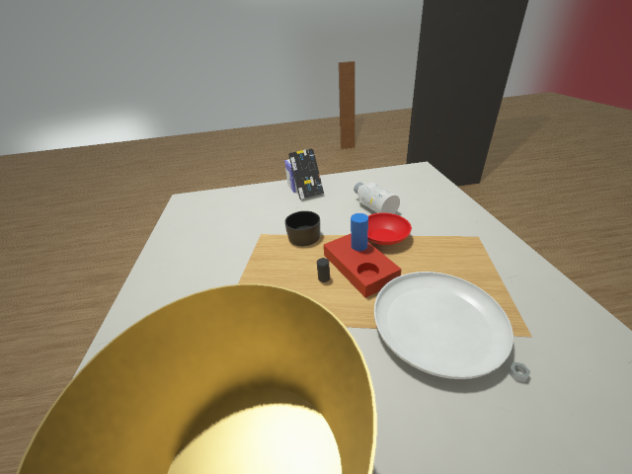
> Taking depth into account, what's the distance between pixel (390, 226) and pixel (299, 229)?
0.198 meters
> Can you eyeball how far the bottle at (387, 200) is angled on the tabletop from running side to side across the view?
60 degrees
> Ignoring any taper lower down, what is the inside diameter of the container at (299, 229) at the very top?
0.070 meters
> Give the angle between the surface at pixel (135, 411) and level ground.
81 degrees
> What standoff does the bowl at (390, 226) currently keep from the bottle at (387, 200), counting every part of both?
0.012 meters
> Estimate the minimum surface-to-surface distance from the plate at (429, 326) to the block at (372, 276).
0.009 meters
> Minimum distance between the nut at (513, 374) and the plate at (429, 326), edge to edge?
0.011 meters
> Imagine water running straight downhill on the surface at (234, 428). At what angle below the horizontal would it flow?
0 degrees
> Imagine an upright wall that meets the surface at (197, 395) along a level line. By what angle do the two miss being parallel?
9 degrees
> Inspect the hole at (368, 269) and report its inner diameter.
0.038 meters
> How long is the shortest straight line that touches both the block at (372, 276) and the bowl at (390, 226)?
0.007 meters
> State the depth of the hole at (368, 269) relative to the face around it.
0.017 meters
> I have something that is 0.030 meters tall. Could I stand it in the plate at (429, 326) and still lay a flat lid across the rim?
no
